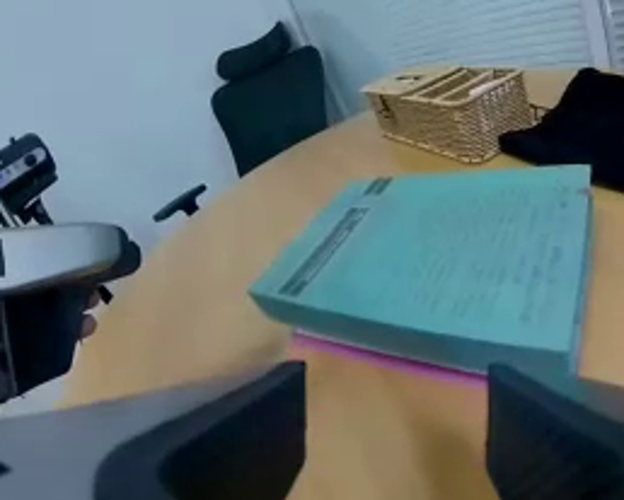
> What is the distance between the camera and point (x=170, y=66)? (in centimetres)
130 centimetres
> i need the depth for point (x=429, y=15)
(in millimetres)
726 millimetres
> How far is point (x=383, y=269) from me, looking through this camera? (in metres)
0.25 metres
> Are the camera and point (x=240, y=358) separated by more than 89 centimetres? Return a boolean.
false
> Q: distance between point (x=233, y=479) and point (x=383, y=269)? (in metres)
0.19 metres
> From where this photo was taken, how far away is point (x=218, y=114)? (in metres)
1.41 metres
